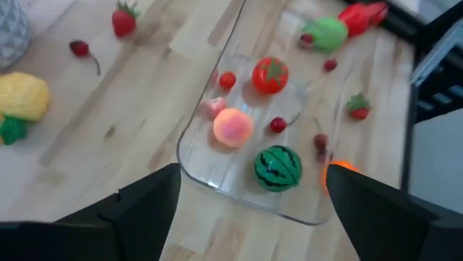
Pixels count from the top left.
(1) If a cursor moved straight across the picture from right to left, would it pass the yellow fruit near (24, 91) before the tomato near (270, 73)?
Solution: no
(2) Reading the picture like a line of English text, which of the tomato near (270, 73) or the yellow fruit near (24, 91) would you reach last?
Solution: the tomato
